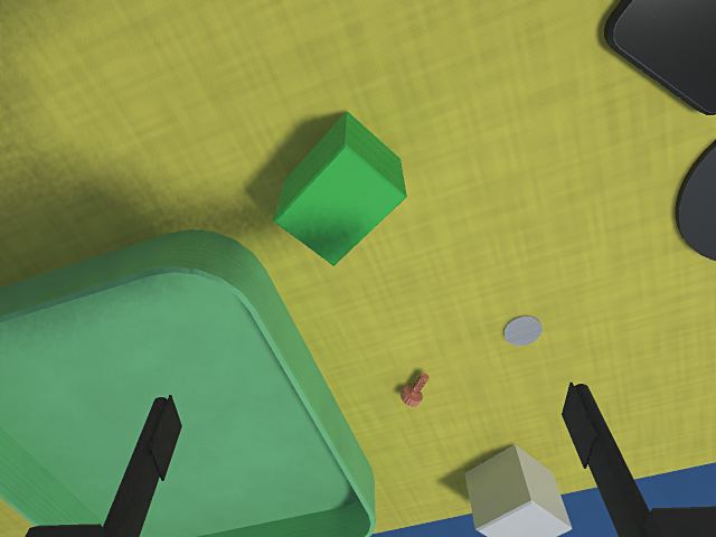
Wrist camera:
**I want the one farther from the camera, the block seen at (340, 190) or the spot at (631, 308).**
spot at (631, 308)

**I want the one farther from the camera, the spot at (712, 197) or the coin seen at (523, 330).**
coin seen at (523, 330)

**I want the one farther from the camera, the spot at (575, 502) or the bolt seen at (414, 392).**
spot at (575, 502)

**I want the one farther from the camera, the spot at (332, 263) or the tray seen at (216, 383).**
tray seen at (216, 383)

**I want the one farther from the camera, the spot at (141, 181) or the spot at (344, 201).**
spot at (141, 181)

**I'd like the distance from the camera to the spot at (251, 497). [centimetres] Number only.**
43.0

